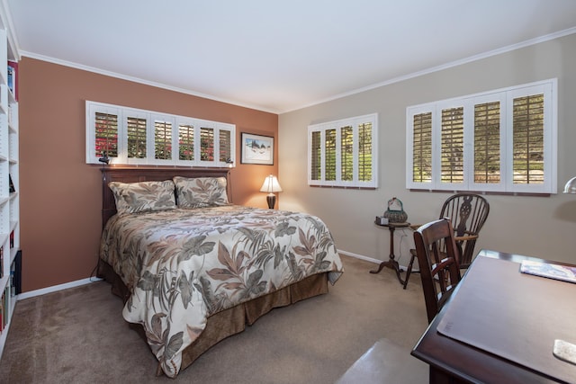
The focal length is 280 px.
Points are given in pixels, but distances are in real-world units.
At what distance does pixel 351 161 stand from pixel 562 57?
90.6 inches

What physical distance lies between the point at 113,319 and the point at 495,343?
263 cm

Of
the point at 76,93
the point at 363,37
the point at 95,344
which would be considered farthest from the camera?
the point at 76,93

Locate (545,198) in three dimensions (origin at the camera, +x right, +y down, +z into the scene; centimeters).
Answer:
(237, 6, 253)

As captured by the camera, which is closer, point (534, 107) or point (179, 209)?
point (534, 107)

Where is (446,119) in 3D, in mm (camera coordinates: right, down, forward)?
(1780, -817, 3088)

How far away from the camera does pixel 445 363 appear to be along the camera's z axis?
2.07ft

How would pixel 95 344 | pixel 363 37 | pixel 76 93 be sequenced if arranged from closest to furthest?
pixel 95 344, pixel 363 37, pixel 76 93

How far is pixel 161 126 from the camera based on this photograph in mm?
3623

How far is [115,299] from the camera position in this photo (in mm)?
2658

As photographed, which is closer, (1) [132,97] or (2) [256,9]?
(2) [256,9]

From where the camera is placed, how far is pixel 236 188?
177 inches

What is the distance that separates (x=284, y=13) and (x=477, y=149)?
2342mm

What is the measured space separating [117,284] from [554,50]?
179 inches

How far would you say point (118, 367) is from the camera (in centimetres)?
172

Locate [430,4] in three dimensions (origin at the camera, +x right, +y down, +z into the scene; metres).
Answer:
(1.05, -1.38, 2.03)

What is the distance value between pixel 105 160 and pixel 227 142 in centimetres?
171

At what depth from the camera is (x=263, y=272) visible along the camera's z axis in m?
2.13

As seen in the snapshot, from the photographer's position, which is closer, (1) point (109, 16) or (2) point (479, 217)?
(1) point (109, 16)

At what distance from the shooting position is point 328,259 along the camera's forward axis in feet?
8.68

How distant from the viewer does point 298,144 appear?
4.75 m

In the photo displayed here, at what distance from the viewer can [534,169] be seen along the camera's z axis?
2.57 metres

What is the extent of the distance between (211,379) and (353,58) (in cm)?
304
